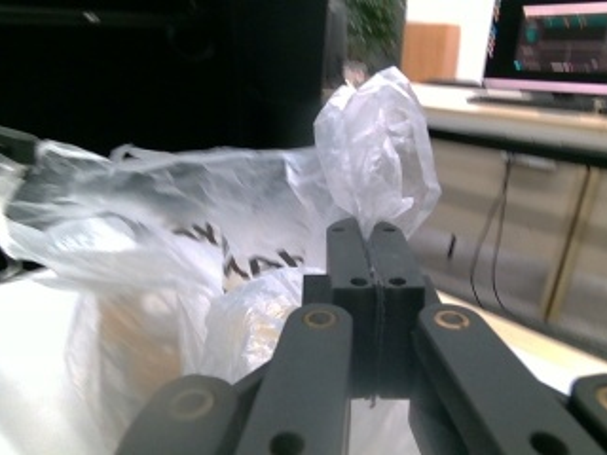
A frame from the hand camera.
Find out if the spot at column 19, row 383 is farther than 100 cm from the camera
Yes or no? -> No.
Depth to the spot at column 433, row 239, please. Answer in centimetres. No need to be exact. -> 207 cm.
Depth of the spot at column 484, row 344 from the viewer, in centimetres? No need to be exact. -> Roughly 6 cm.
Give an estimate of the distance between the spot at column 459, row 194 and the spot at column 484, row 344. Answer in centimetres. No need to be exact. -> 158 cm
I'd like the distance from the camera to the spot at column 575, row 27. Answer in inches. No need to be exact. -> 57 in from the camera.
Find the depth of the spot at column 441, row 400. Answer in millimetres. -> Roughly 66 mm from the viewpoint.
